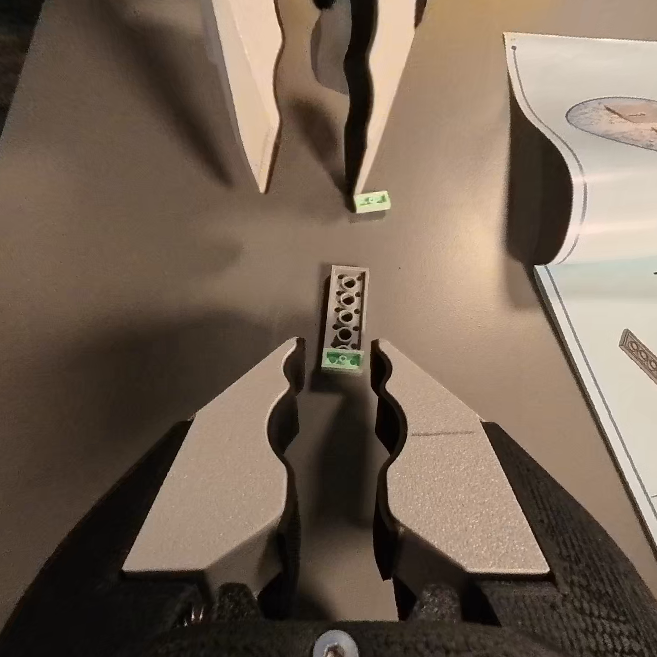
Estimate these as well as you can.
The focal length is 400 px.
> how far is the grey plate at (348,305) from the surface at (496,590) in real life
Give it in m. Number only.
0.123
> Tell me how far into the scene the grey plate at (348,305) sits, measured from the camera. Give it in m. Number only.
0.168
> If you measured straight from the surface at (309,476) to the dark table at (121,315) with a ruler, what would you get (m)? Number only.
0.102
